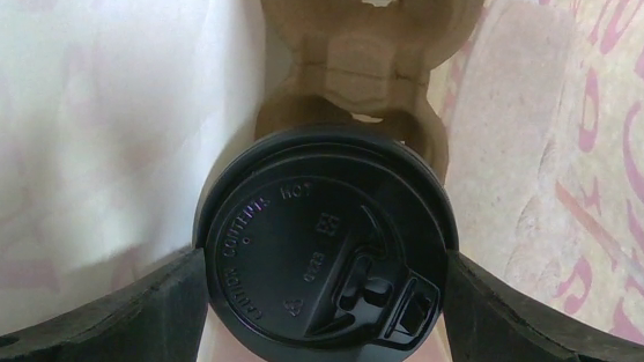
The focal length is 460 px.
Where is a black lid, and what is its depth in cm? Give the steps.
Pixel: (326, 233)
Opposite edges: (199, 218), (444, 281)
Span in pixels = sqrt((444 - 199)**2 + (281 - 218)**2) = 253 px
True span ~ 7.9 cm
Depth = focal length * true span / span in pixels = 460 * 7.9 / 253 = 14.4 cm
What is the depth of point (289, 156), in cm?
13.4
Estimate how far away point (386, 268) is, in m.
0.141
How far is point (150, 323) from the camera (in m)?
0.104
